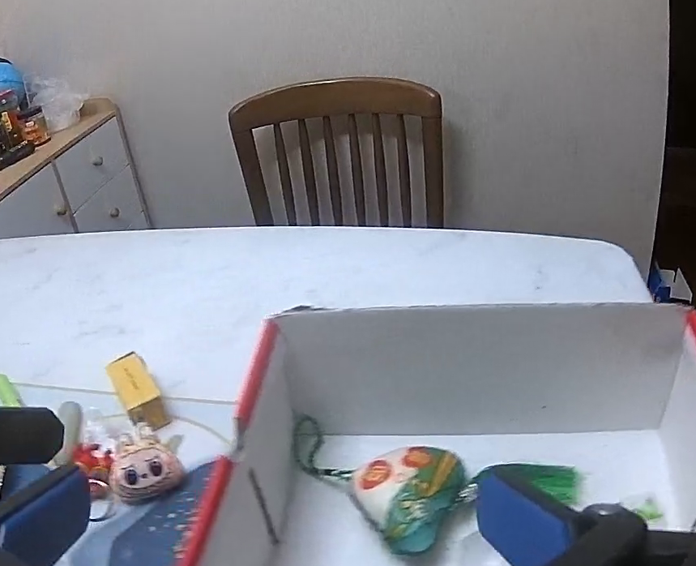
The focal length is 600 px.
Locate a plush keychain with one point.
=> (144,469)
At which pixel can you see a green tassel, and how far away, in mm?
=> (410,497), 332 mm
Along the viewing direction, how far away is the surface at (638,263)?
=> 1401 mm
